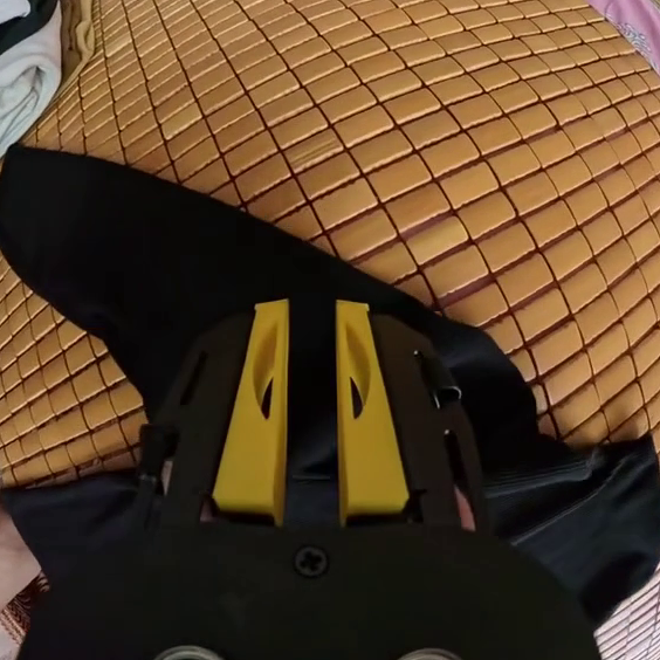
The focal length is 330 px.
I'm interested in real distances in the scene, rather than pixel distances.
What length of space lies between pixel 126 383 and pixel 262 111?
18.3 centimetres

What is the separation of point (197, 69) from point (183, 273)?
0.15m

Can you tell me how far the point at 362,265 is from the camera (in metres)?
0.16

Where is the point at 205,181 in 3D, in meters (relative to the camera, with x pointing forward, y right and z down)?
(0.171, -0.072, -0.086)

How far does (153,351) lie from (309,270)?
0.10 m

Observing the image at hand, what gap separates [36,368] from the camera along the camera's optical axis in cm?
18.4

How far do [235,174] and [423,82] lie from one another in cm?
12.7

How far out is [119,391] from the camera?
0.565 ft

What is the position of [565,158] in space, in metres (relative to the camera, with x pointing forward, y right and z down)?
(0.150, 0.142, -0.098)

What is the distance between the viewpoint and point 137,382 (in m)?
0.17

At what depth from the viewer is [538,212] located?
0.492ft

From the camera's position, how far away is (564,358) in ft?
0.48

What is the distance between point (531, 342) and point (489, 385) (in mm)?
32

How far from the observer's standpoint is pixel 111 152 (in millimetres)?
182

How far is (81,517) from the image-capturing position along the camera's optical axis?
173 mm

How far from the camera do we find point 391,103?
160 mm

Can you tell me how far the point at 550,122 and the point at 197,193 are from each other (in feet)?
0.72

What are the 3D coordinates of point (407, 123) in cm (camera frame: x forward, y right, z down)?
(15.9, 4.5, -11.4)
